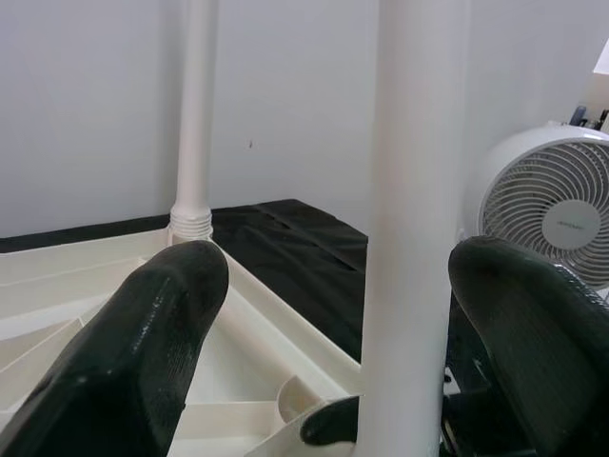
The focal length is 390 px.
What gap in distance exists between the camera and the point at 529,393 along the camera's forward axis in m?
0.07

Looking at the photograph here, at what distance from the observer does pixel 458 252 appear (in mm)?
97

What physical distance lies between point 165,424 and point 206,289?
0.03 metres

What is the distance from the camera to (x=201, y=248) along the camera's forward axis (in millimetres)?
92

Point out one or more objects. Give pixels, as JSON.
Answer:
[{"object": "white fan", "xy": [553, 200]}]

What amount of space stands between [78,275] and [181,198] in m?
0.13

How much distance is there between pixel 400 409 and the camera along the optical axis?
0.501ft

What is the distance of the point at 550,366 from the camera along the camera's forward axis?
0.217ft

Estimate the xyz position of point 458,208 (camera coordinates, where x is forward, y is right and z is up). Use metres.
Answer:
(0.143, 0.055, 0.008)

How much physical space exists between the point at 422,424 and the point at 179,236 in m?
0.34

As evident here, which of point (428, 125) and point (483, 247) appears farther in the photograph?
point (428, 125)

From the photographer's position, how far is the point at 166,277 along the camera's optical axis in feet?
0.23

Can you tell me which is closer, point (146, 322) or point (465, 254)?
point (146, 322)

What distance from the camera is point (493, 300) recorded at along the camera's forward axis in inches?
3.29

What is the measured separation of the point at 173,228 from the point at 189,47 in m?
0.19

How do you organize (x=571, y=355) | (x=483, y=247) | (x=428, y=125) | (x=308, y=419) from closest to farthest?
(x=571, y=355) → (x=483, y=247) → (x=428, y=125) → (x=308, y=419)

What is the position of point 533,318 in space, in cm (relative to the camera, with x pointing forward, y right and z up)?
(7.0, 4.1, -1.6)

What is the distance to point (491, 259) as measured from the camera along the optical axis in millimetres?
85
